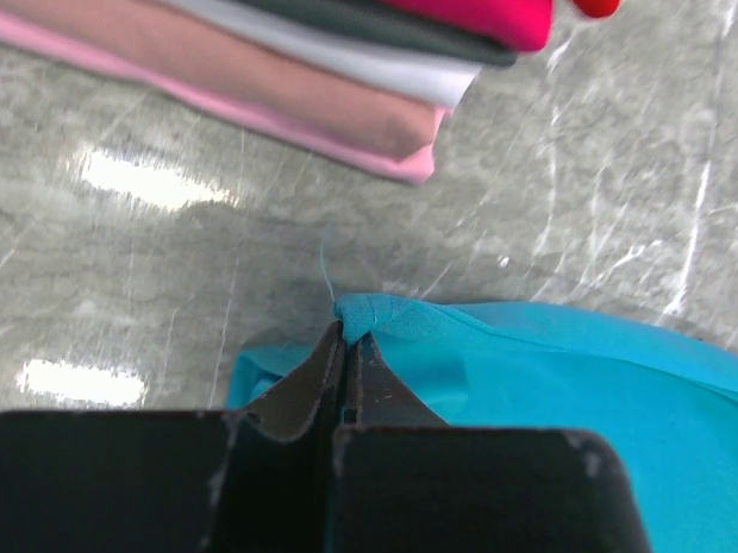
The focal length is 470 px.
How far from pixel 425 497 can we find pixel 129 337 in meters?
0.201

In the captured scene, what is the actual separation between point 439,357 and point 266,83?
0.506ft

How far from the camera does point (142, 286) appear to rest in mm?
200

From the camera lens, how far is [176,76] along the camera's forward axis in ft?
0.564

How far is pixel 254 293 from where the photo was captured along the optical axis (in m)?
0.216

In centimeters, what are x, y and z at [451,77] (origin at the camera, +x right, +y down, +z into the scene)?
(3.0, -7.2, 16.9)

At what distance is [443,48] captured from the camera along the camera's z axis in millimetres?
155

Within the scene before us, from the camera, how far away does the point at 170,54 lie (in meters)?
0.161

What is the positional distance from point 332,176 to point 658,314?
238 millimetres

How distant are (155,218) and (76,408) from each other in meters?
0.091

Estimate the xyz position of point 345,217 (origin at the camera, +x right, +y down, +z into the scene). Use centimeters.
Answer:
(-1.1, -2.9, 22.7)

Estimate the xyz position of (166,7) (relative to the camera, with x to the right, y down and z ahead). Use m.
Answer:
(-0.066, -0.087, 0.150)

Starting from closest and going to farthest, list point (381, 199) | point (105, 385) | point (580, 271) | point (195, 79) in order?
1. point (195, 79)
2. point (105, 385)
3. point (381, 199)
4. point (580, 271)

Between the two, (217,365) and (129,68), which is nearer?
(129,68)

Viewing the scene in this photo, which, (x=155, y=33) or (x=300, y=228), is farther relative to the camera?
(x=300, y=228)

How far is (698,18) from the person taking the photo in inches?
11.47

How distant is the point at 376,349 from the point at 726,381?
30.8 cm

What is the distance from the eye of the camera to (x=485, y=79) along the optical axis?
245 millimetres

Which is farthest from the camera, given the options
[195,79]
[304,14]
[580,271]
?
[580,271]

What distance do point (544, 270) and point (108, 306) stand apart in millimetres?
226

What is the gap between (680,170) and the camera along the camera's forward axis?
11.80 inches

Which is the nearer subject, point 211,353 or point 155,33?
point 155,33

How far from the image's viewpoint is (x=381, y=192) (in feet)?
0.762
